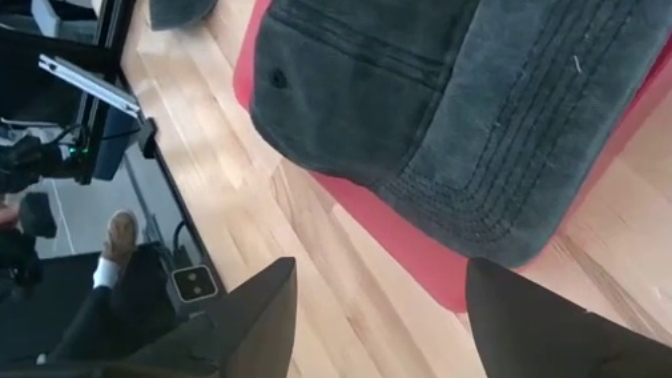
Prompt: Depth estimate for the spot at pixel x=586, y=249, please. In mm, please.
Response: 228 millimetres.

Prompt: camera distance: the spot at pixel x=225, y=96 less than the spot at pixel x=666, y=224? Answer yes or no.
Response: No.

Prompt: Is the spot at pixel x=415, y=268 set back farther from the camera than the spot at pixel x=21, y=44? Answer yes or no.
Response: No.

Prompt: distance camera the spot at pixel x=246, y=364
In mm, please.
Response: 64 millimetres.

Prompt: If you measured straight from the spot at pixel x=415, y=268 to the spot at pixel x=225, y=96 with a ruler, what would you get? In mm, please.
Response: 334 millimetres.

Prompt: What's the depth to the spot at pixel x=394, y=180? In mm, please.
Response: 228 millimetres.

